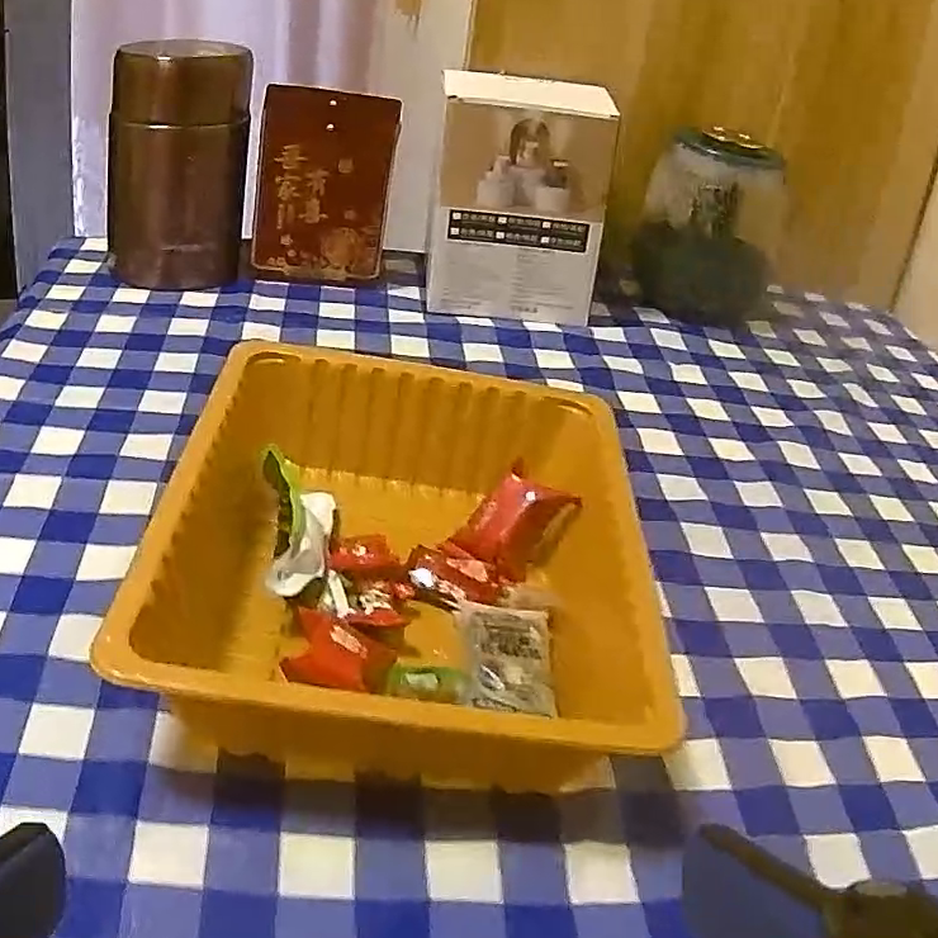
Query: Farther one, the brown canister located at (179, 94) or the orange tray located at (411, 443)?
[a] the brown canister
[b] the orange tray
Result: a
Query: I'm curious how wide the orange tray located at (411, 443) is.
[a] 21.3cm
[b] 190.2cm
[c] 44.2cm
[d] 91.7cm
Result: a
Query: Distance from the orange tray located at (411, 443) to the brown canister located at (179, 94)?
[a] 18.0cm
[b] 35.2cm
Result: b
